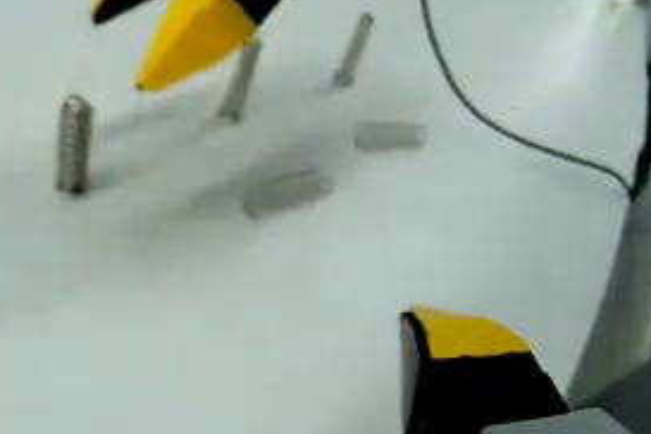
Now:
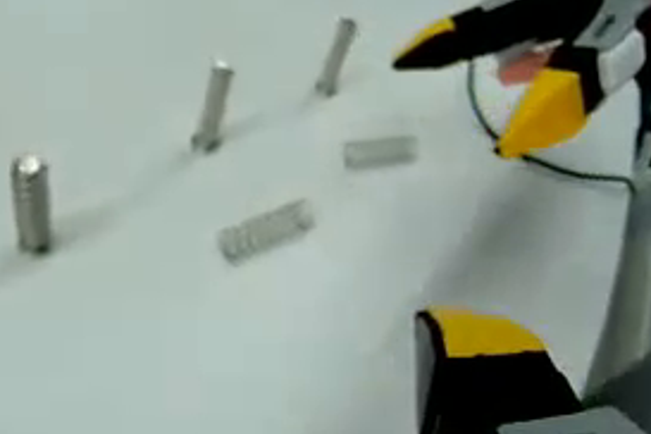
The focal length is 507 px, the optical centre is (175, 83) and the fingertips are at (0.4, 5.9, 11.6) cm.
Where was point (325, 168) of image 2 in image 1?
[339, 146]
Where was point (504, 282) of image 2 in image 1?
[505, 269]
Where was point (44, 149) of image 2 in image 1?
[87, 94]
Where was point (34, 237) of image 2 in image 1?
[72, 177]
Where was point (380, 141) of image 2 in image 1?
[391, 126]
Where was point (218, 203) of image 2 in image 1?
[241, 167]
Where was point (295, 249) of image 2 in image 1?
[310, 213]
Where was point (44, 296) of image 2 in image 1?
[76, 234]
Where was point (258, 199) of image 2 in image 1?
[278, 166]
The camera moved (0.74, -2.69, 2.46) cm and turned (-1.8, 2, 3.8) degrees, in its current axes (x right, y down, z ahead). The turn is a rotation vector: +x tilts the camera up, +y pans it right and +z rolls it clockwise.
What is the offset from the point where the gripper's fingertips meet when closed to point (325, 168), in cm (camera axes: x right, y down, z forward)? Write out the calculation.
Match in image 1: (339, 146)
Lens distortion: small
With the camera's turn undone = (339, 146) rotated by (1.8, -2, -3.8) degrees = (322, 119)
Shift in y = 119 - 168 = -49 px
Pixels from centre = 119 - 83 = 36 px
Depth = (focal length * move down - pixels from centre * move ahead) / shift = (507 * (-2.69) - 36 * 2.46) / (-49) = (-1363.83 - 88.56) / (-49) = -1452.39 / (-49) = 29.6 cm
Right of the camera ≈ 9.1 cm
Down from the camera ≈ 5.2 cm
From the fingertips = (right, down, depth) - fingertips = (9.1, 5.2, 29.6) - (0.4, 5.9, 11.6) = (8.7, -0.7, 18.0) cm
Between the fingers? no
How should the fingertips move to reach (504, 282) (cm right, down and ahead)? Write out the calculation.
Match in image 1: (505, 269)
Lens distortion: too large to triangulate
Depth ≈ 23.4 cm
Right of the camera ≈ 19.2 cm
Down from the camera ≈ 11.7 cm
From the fingertips = (right, down, depth) - fingertips = (19.2, 11.7, 23.4) - (0.4, 5.9, 11.6) = (18.8, 5.8, 11.8) cm
Between the fingers? no
